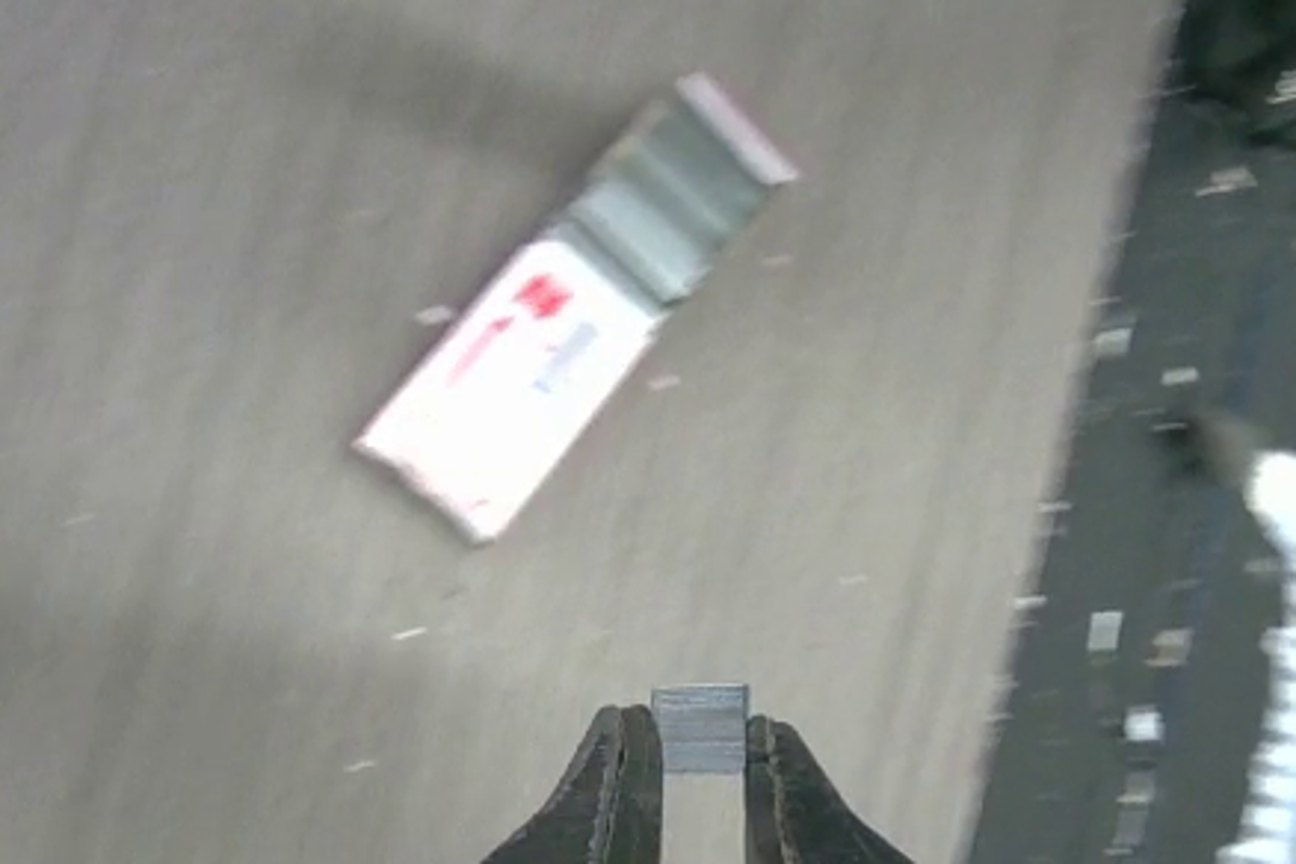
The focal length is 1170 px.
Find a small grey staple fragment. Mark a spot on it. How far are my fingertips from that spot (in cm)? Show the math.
Where the fingertips would meet: at (698, 737), depth ≈ 14.9 cm
Small grey staple fragment: at (705, 714), depth ≈ 14.7 cm
Ahead = object depth − fingertip depth = 14.7 − 14.9 = -0.2 cm
Right of the fingertips ≈ 0.1 cm
Down from the fingertips ≈ -0.3 cm
Distance = √(ahead² + right² + down²) = √((-0.2)² + 0.1² + (-0.3)²) = 0.4 cm
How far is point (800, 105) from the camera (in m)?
0.332
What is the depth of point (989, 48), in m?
0.356
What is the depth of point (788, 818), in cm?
10.5
